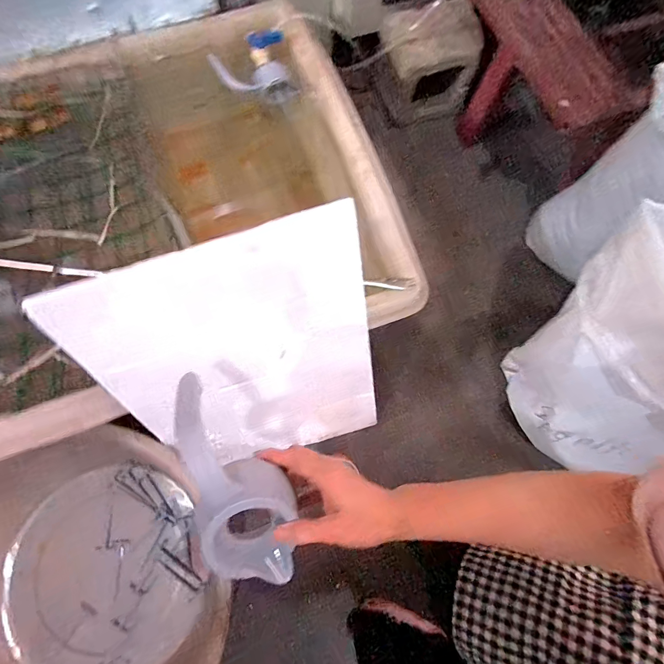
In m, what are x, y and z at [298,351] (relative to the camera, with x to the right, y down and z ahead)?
(-0.059, 0.034, 0.674)

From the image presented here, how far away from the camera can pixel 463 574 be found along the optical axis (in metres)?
0.41

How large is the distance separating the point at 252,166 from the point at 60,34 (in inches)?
17.91

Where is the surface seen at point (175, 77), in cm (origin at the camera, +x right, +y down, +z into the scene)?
(-35.5, -57.7, 85.7)

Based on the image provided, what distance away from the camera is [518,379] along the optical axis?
2.705 feet

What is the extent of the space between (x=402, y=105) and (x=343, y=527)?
1082 mm

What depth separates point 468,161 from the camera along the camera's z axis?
3.350 feet

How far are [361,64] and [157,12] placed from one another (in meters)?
0.50

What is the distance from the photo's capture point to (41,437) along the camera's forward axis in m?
0.69

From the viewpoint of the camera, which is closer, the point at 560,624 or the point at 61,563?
the point at 560,624

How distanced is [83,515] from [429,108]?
4.212ft

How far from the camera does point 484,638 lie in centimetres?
37.5

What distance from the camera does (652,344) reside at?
497 mm

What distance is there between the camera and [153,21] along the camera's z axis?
2.764 ft

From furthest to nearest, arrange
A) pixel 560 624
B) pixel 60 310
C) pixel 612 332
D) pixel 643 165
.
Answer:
pixel 643 165
pixel 612 332
pixel 60 310
pixel 560 624

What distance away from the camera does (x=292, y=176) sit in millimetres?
939

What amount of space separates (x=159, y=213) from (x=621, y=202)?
3.073ft

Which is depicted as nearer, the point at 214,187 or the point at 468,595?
the point at 468,595

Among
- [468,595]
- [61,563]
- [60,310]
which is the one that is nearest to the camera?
[468,595]

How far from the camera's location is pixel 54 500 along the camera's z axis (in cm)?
78.8

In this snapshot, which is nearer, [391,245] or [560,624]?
[560,624]

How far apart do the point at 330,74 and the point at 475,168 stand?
18.03 inches

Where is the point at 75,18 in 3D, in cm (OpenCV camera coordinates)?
(-54.5, -66.6, 80.4)
